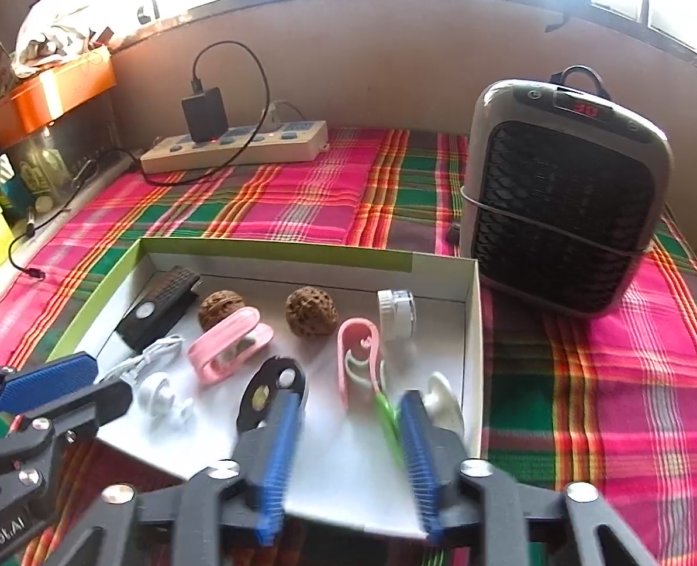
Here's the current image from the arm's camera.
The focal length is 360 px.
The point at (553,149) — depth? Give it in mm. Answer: Roughly 148 mm.
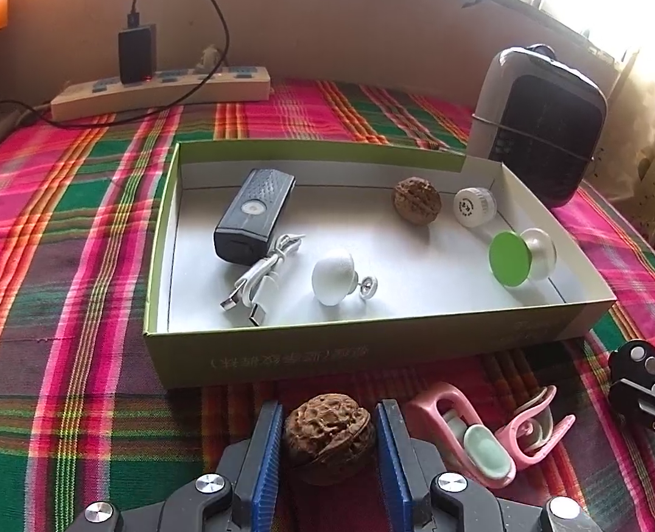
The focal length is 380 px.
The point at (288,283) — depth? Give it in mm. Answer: Roughly 184 mm.
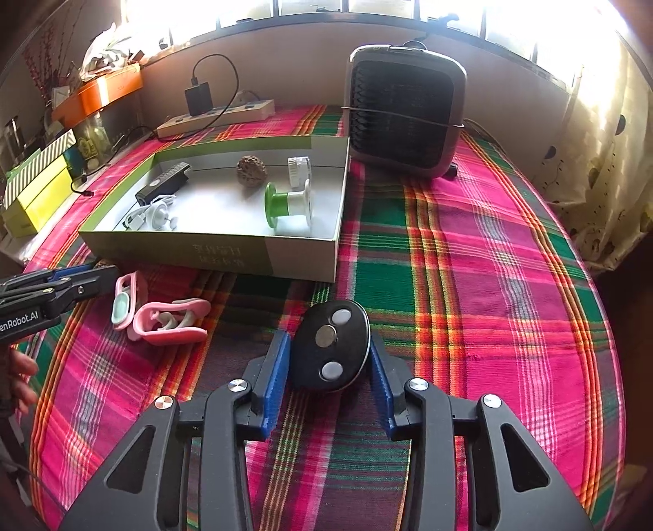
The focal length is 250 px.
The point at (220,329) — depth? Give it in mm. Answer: Roughly 134 mm.
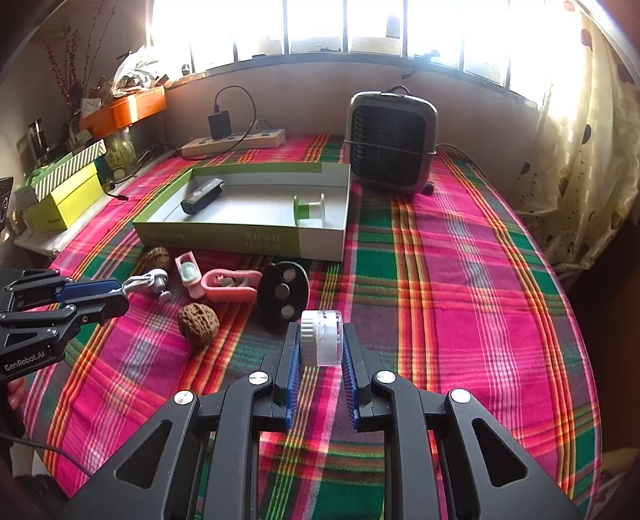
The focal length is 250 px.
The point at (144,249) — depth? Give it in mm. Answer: Roughly 244 mm.
